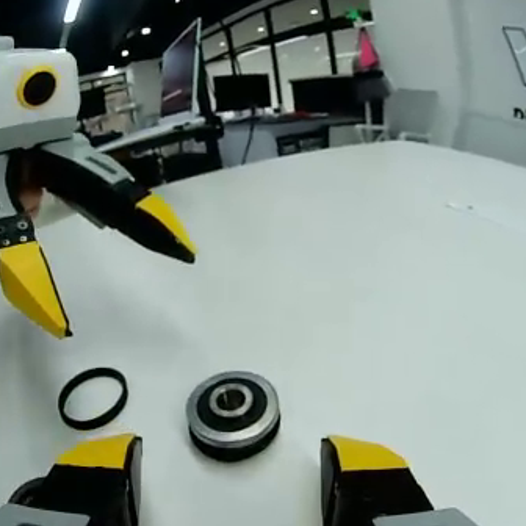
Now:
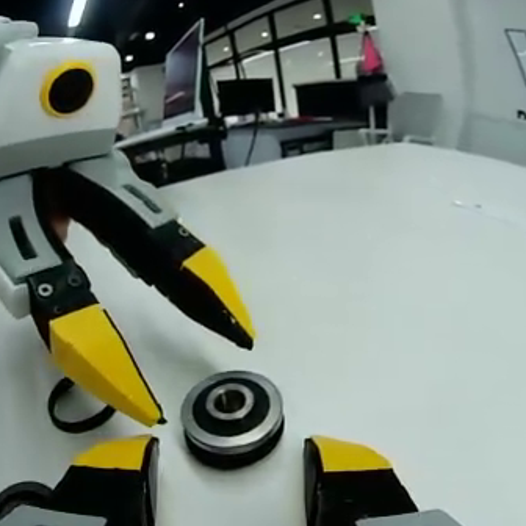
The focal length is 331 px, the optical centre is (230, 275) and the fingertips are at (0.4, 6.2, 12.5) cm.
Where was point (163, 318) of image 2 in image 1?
[164, 318]
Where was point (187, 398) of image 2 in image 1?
[191, 396]
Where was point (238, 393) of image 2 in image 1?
[238, 392]
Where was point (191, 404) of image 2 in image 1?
[195, 402]
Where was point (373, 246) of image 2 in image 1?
[366, 247]
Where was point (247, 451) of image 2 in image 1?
[247, 445]
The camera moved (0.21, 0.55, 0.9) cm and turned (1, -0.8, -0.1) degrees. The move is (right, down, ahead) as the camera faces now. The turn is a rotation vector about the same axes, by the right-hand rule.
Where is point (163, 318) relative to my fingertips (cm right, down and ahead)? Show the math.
Same point in image 1: (164, 318)
Lens distortion: small
Without the rotation = (164, 318) rotated by (-1, 0.8, 0.1) degrees = (169, 324)
Parallax in x = 169 - 163 = 6 px, too small to triangulate
Depth by eye ≈ 22.2 cm
Right of the camera = (x - centre x) × depth / focal length = (163 - 230) × 22.2 / 331 = -4.5 cm
Down from the camera = (y - centre y) × depth / focal length = (318 - 275) × 22.2 / 331 = 2.9 cm
Offset = (right, down, depth) - fingertips = (-4.5, 2.9, 22.2) - (0.4, 6.2, 12.5) = (-4.9, -3.3, 9.7) cm
If I closed now, would that point be between the fingertips? no
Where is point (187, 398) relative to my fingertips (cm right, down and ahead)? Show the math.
Same point in image 1: (191, 396)
Lens distortion: small
Without the rotation = (191, 396) rotated by (-1, 0.8, 0.1) degrees = (195, 402)
Parallax in x = 195 - 187 = 8 px, too small to triangulate
Depth by eye ≈ 13.4 cm
Right of the camera ≈ -1.9 cm
Down from the camera ≈ 5.2 cm
Offset = (right, down, depth) - fingertips = (-1.9, 5.2, 13.4) - (0.4, 6.2, 12.5) = (-2.3, -1.0, 0.9) cm
If I closed now, would that point be between the fingertips? maybe
